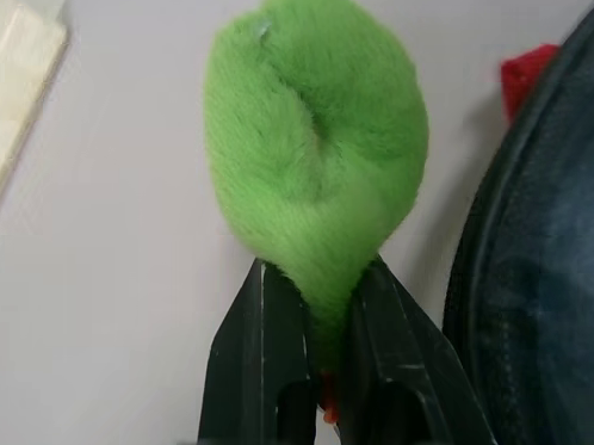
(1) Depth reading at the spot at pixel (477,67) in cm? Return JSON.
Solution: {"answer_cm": 12.1}
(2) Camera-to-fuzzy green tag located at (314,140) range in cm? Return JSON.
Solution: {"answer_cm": 7.7}
